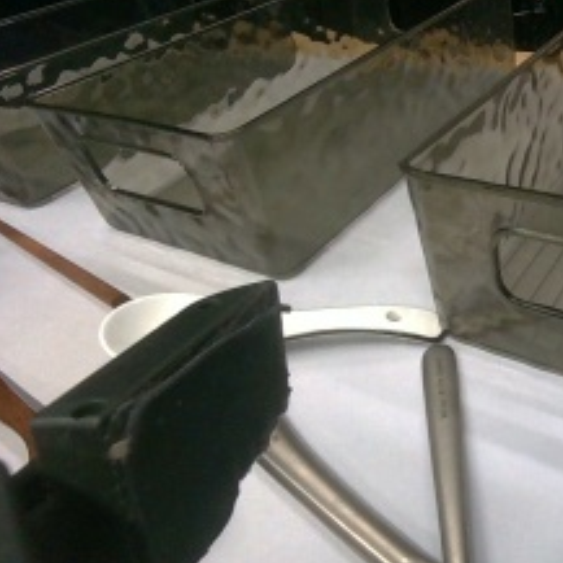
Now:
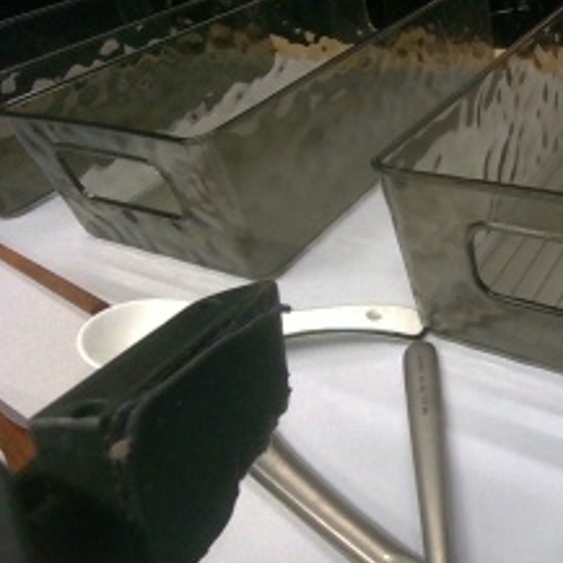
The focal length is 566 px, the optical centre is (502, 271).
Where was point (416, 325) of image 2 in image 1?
[435, 328]
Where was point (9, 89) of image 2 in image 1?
[35, 81]
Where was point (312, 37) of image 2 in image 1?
[333, 35]
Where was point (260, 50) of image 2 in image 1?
[282, 47]
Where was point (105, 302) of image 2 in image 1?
[125, 294]
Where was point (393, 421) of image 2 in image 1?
[411, 424]
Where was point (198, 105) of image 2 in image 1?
[220, 100]
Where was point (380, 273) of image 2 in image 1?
[399, 274]
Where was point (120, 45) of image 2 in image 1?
[144, 39]
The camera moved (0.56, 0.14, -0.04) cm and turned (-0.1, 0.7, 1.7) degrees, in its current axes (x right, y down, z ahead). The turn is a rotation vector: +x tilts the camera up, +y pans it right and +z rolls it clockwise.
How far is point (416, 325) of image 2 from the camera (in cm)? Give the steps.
Match in image 1: (435, 328)
Lens distortion: small
With the camera's turn undone = (435, 328) rotated by (0.1, -0.7, -1.7) degrees = (430, 329)
Parallax in x = 430 - 416 = 14 px
Pixels from centre = 430 - 502 = -72 px
Depth = (focal length * move right - pixels from centre * move ahead) / parallax = (566 * 0.56 - (-72) * (-0.04)) / 14 = (316.96 - 2.88) / 14 = 314.08 / 14 = 22.4 cm
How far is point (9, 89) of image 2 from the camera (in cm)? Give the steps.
Match in image 1: (35, 81)
Lens distortion: too large to triangulate
Estimated depth ~ 33.5 cm
